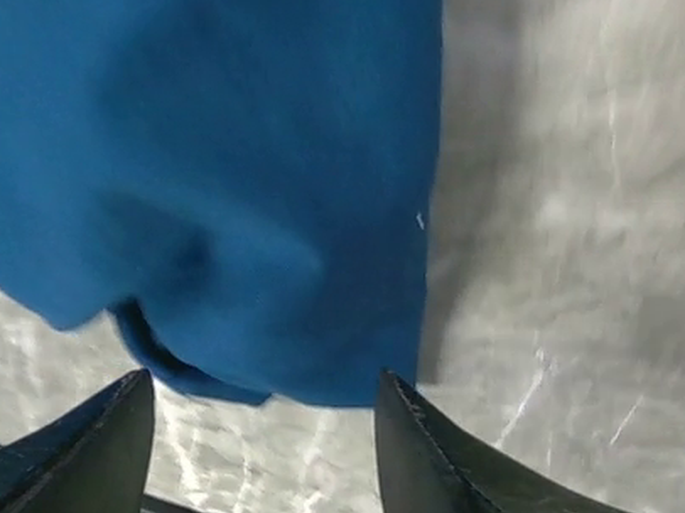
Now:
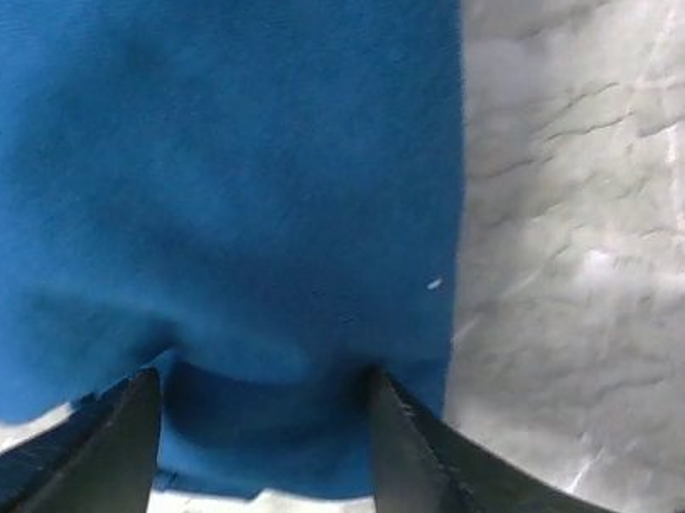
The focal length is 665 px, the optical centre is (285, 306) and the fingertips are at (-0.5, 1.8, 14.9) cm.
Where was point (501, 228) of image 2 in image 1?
[479, 174]
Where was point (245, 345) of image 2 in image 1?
[269, 258]
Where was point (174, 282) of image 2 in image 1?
[212, 201]
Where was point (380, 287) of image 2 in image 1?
[379, 216]
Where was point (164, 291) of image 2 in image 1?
[204, 207]
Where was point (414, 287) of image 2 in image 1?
[401, 221]
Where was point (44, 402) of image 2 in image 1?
[93, 304]
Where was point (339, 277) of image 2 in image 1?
[347, 205]
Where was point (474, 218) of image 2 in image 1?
[457, 165]
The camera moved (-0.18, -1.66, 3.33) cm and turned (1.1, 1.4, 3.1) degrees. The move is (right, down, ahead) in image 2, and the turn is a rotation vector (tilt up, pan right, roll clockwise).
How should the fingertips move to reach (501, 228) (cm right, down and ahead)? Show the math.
Same point in image 1: (479, 174)
Lens distortion: small
With the camera's turn undone = (479, 174) rotated by (-1.1, -1.4, -3.1) degrees = (454, 178)
Shift in y = 178 - 228 = -50 px
Pixels from centre = 178 - 306 = -128 px
Depth = (focal length * move down - pixels from centre * move ahead) / shift = (665 * (-1.66) - (-128) * 3.33) / (-50) = (-1103.9 - (-426.24)) / (-50) = -677.66 / (-50) = 13.6 cm
Right of the camera = (x - centre x) * depth / focal length = (501 - 285) * 13.6 / 665 = 4.4 cm
Down from the camera = (y - centre y) * depth / focal length = (228 - 306) * 13.6 / 665 = -1.6 cm
Offset = (right, down, depth) - fingertips = (4.4, -1.6, 13.6) - (-0.5, 1.8, 14.9) = (4.9, -3.4, -1.3) cm
Between the fingers? no
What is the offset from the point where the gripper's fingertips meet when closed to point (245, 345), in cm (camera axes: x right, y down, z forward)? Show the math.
Same point in image 1: (269, 258)
Lens distortion: small
With the camera's turn undone = (269, 258) rotated by (-1.1, -1.4, -3.1) degrees = (251, 272)
Shift in y = 272 - 345 = -73 px
Pixels from centre = 272 - 306 = -34 px
Depth = (focal length * move down - pixels from centre * move ahead) / shift = (665 * (-1.66) - (-34) * 3.33) / (-73) = (-1103.9 - (-113.22)) / (-73) = -990.68 / (-73) = 13.6 cm
Right of the camera = (x - centre x) * depth / focal length = (245 - 285) * 13.6 / 665 = -0.8 cm
Down from the camera = (y - centre y) * depth / focal length = (345 - 306) * 13.6 / 665 = 0.8 cm
Offset = (right, down, depth) - fingertips = (-0.8, 0.8, 13.6) - (-0.5, 1.8, 14.9) = (-0.3, -1.0, -1.3) cm
Between the fingers? maybe
